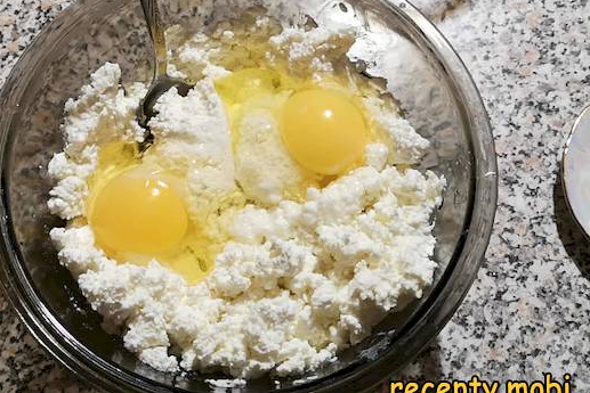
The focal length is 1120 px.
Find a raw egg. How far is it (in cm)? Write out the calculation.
Location: (138, 217)
Edge pixels: (90, 210), (187, 224)
Apparent size = sqrt((187 - 90)^2 + (224 - 210)^2) = 98 px
Physical size: about 3.9 cm
Distance from the camera = focal length * physical size / apparent size = 1120 * 3.9 / 98 = 44.6 cm
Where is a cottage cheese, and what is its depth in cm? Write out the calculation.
Location: (264, 240)
Edge pixels: (51, 175), (431, 271)
Apparent size = sqrt((431 - 51)^2 + (271 - 175)^2) = 392 px
Physical size: about 15.3 cm
Distance from the camera = focal length * physical size / apparent size = 1120 * 15.3 / 392 = 43.7 cm
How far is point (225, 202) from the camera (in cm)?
46.5
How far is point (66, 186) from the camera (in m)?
0.448
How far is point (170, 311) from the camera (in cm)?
42.8
